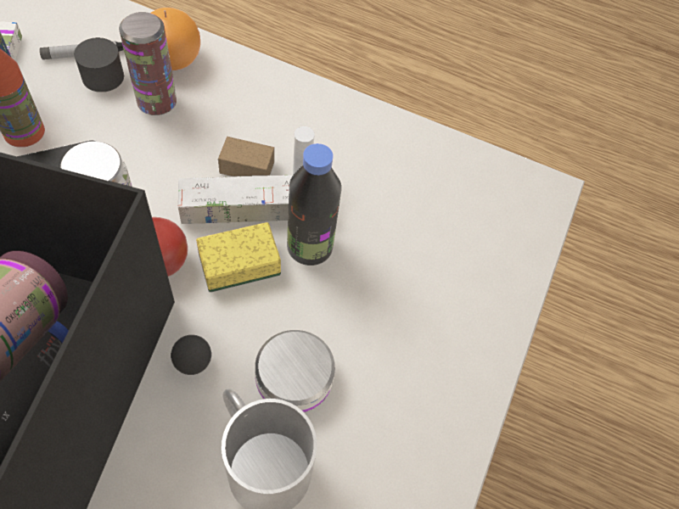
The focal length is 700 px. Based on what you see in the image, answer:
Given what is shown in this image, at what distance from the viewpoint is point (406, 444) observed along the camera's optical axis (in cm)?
73.7

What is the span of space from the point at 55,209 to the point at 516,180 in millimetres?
574

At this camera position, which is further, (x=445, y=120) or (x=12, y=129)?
(x=445, y=120)

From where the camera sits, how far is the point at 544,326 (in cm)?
152.1

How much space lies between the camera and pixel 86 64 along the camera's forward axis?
2.982 ft

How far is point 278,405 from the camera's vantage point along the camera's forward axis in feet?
2.115

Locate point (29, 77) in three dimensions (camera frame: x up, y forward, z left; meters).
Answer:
(0.241, 0.948, 0.422)

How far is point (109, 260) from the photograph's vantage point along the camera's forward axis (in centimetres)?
57.1

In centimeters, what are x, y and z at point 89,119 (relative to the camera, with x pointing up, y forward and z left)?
(17.9, 92.1, 33.0)

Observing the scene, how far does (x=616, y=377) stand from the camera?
4.833 ft

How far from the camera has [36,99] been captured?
0.930 metres

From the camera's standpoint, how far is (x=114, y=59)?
91.7cm

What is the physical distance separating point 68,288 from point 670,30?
1.928 m

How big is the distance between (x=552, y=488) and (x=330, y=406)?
782 mm

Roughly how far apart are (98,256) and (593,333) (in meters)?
1.141

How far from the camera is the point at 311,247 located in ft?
2.624

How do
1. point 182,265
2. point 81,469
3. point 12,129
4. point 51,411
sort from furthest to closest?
point 12,129
point 182,265
point 81,469
point 51,411

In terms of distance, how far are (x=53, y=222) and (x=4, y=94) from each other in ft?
0.714

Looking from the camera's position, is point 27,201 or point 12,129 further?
point 12,129

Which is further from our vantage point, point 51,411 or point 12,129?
point 12,129

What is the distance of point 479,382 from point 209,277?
0.325 metres

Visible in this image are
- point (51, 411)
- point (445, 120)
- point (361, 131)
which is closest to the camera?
point (51, 411)

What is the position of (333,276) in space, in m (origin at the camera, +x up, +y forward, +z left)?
(-0.026, 0.832, 0.008)
